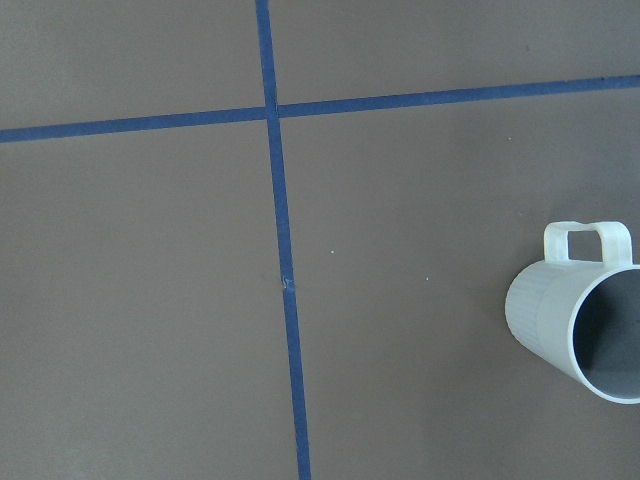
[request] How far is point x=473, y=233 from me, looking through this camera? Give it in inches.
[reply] Roughly 14.5 in.
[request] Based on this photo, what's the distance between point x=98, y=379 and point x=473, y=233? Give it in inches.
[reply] Roughly 12.4 in.
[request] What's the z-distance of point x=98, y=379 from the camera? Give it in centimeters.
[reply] Roughly 36.0 cm.
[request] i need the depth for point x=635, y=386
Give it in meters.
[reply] Roughly 0.304 m.
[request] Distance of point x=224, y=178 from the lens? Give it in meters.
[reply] Roughly 0.359 m.
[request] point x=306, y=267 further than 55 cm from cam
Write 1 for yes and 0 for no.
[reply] 0
